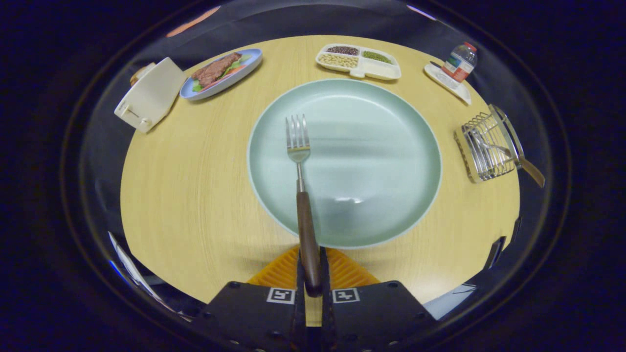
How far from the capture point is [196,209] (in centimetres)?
16.0

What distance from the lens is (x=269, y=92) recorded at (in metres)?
0.198

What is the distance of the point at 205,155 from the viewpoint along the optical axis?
0.578ft

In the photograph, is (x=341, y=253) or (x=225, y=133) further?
(x=225, y=133)

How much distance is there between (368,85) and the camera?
0.163 metres

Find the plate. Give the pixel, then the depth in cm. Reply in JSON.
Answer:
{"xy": [391, 146], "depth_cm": 16.3}

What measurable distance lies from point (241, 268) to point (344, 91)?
0.287 metres

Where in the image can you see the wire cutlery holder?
(484,146)

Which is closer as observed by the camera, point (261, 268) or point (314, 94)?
point (261, 268)

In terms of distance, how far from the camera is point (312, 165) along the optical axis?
0.533 ft

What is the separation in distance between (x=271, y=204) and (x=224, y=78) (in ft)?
0.879

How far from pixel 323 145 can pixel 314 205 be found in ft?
0.240

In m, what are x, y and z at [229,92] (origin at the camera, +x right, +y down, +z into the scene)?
(-0.157, -0.179, 0.204)

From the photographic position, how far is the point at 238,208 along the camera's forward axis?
0.523ft

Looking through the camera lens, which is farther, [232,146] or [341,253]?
[232,146]

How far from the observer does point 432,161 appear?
0.145 meters

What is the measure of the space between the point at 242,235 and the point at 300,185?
0.097 m

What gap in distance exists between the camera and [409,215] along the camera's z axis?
137 mm

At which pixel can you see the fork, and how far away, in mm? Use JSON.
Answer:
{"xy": [302, 195], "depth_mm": 129}

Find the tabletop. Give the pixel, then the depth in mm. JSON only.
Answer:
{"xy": [195, 195], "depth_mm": 164}

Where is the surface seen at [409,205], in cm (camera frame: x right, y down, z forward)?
(9.6, 3.1, 14.2)
